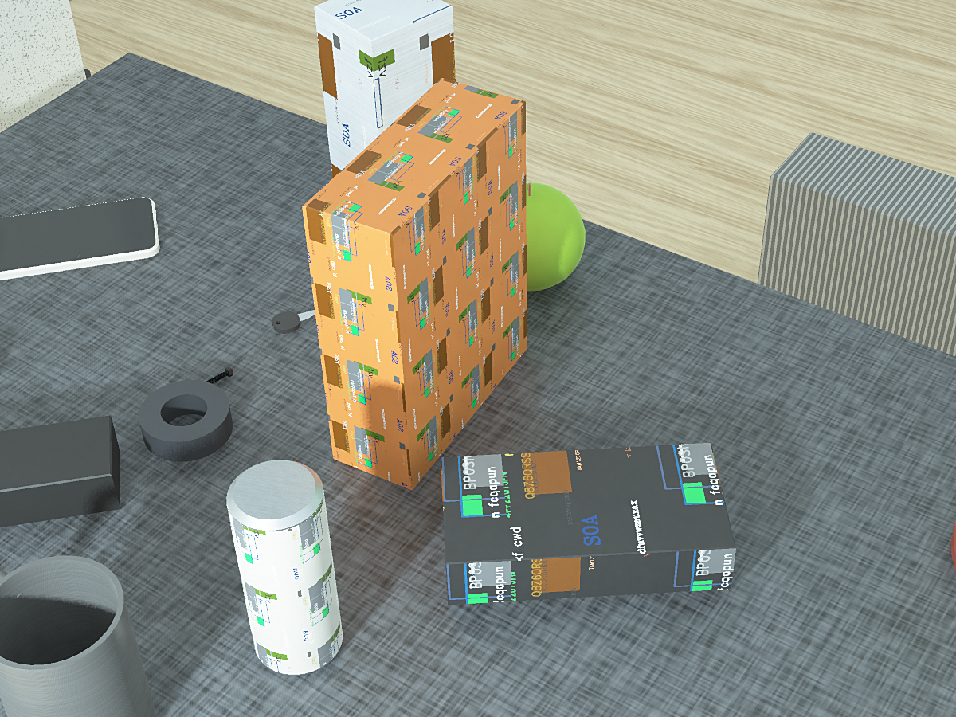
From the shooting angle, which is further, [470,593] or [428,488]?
[428,488]

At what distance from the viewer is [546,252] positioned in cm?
112.6

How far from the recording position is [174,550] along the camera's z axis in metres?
0.986

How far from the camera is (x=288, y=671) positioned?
2.963ft

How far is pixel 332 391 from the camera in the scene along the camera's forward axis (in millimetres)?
999

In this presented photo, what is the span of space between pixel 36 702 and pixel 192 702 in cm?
11.2

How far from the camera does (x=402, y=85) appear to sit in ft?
3.710

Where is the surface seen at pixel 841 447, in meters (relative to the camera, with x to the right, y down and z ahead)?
(0.246, 0.060, 1.041)

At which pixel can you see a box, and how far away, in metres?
[585,523], 0.942 metres

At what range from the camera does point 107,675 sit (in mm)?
818

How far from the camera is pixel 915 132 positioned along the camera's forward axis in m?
2.867

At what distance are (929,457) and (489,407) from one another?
0.300m

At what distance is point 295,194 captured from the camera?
127.9 centimetres

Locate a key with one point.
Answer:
[291, 321]

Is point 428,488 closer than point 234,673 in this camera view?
No

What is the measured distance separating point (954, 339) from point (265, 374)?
4.496ft

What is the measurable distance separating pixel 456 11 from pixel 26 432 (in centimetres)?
237.9

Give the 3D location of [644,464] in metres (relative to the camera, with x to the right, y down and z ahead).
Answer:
(0.106, 0.067, 0.979)

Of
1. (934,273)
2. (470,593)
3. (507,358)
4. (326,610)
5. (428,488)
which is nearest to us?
(326,610)
